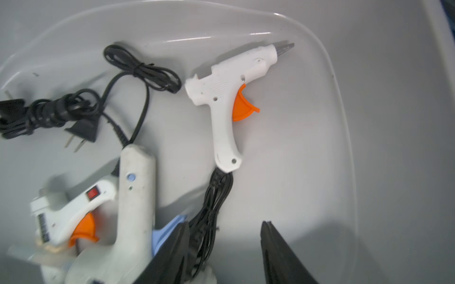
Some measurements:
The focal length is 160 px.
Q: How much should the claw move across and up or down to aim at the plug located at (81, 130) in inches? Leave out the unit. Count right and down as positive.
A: -6.6, -0.5
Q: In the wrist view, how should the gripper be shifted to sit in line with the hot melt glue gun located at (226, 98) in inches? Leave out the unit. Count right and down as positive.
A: 0.1, -1.9
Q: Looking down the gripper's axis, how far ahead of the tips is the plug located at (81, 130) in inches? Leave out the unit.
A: 4.2
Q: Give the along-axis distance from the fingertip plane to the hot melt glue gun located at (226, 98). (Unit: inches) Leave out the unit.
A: 4.2
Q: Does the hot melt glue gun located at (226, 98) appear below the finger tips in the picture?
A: no
